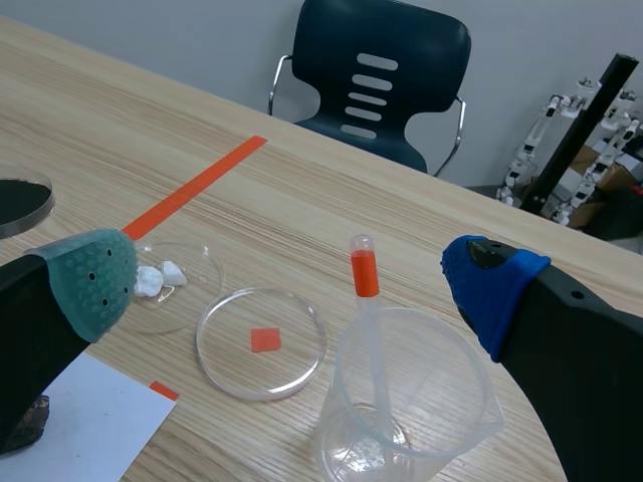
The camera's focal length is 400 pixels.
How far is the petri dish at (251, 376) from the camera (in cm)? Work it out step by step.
True size: about 9.3 cm
Edges: (196, 344), (326, 344)
Size in pixels = 326 - 196 = 130 px
Distance from the camera = focal length * true size / size in pixels = 400 * 9.3 / 130 = 28.6 cm
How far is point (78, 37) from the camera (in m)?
1.046
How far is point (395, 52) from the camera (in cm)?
103.0
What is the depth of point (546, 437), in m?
0.273
